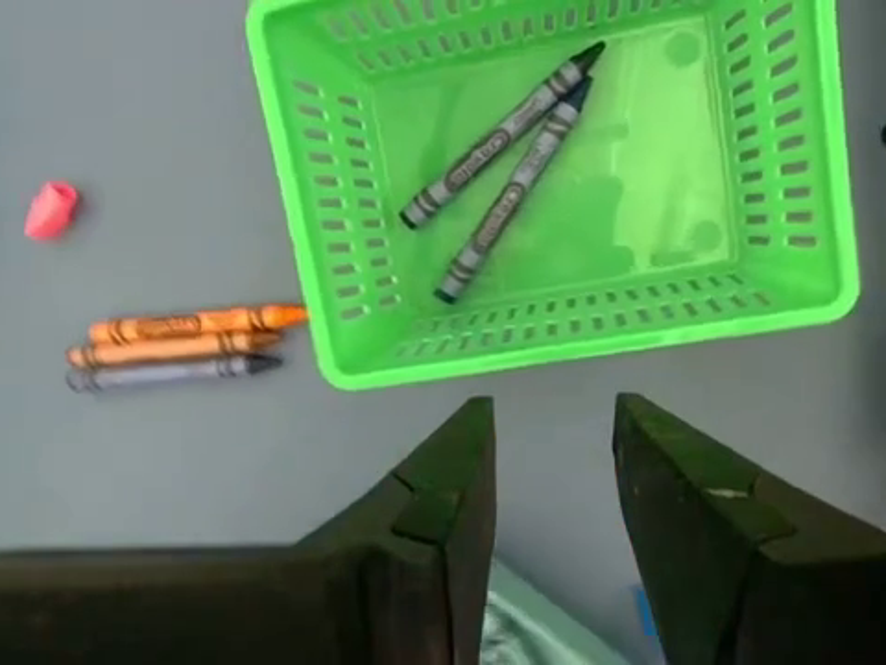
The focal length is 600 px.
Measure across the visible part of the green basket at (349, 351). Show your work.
Actual span ≈ 15.2 cm
Opposite edges: (282, 197), (845, 150)
Span in the image = √((845 − 282)² + (197 − 150)²) = 565 px
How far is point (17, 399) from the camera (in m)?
0.26
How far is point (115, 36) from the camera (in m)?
0.23
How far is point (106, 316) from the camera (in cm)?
24.6
